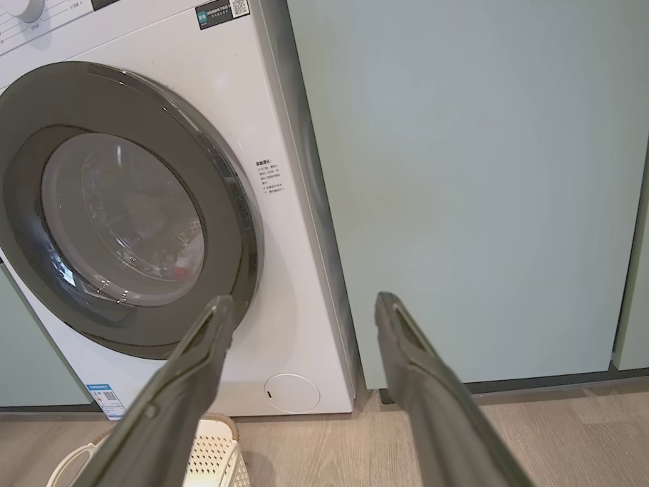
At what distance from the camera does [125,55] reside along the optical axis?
449 millimetres

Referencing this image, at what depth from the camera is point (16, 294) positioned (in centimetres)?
64.8

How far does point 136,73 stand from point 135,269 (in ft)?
1.09

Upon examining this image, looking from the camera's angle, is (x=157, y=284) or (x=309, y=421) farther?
(x=309, y=421)

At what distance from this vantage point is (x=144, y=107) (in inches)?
17.57

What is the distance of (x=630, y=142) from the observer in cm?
45.8

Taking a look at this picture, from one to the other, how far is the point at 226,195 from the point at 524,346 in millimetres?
543

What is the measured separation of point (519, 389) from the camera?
2.303ft

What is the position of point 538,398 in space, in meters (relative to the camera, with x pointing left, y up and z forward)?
(-0.411, -0.297, 0.677)

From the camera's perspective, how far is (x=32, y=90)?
0.45m

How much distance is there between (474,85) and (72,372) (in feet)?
3.13

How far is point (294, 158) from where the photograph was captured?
0.49 m

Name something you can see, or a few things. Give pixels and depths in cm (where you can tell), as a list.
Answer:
- shut washing machine door [120,212]: 56.6 cm
- basket [216,454]

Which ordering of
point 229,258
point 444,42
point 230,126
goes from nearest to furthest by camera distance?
point 444,42
point 230,126
point 229,258

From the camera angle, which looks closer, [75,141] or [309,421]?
[75,141]

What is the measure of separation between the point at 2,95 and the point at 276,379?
0.64m

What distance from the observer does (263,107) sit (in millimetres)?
456

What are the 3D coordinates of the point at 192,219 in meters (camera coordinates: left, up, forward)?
(0.207, 0.038, 0.534)
